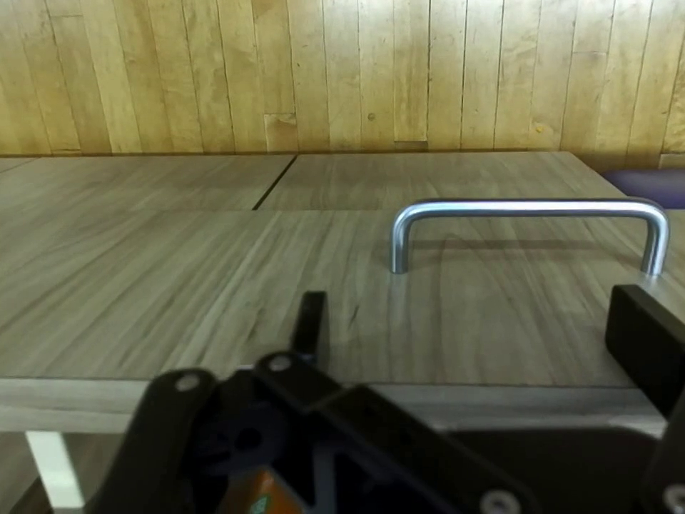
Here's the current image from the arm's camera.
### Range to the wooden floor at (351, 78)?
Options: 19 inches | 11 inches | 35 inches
35 inches

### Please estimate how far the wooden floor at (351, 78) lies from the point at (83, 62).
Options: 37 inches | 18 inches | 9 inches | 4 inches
18 inches

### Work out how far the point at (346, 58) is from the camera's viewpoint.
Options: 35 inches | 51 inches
35 inches

